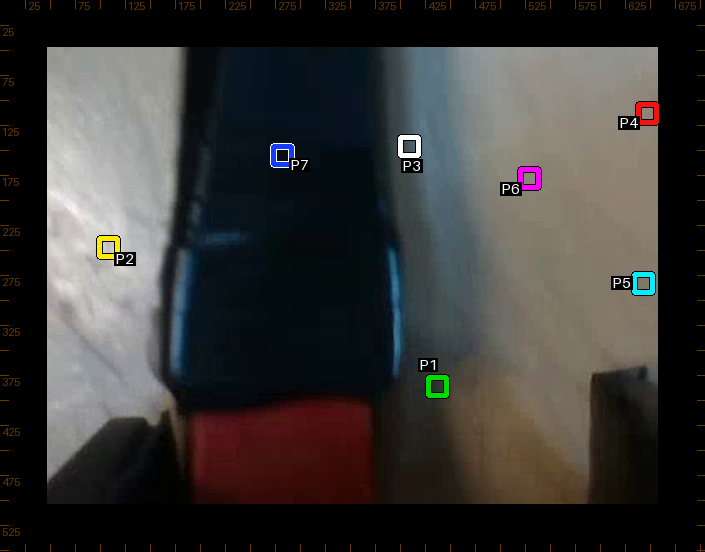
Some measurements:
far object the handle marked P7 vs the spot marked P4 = spot marked P4
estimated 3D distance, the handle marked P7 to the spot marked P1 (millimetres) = 41
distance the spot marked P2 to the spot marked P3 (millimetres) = 41
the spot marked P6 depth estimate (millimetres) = 129
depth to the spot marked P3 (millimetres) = 130
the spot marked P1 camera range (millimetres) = 131
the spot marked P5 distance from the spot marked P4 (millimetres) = 21
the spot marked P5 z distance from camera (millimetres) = 129
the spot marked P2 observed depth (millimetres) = 134
